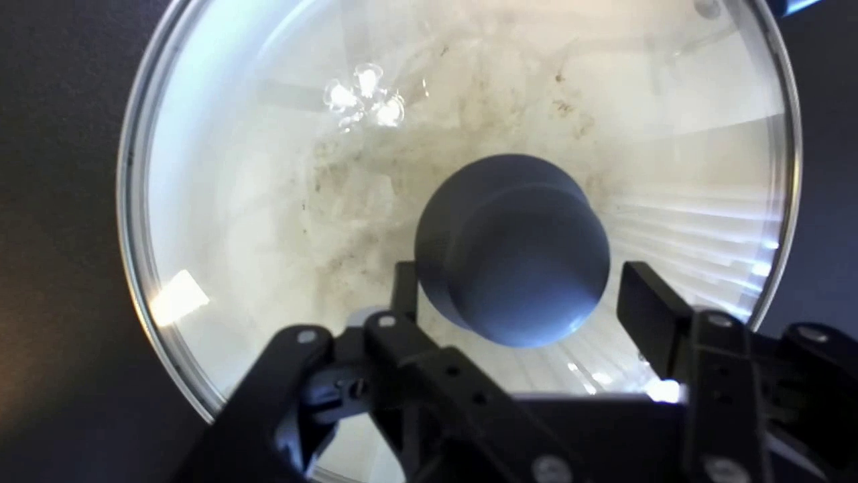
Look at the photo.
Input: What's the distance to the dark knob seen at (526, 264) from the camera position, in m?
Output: The depth is 0.150 m.
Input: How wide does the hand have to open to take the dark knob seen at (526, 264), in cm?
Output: Approximately 6.4 cm.
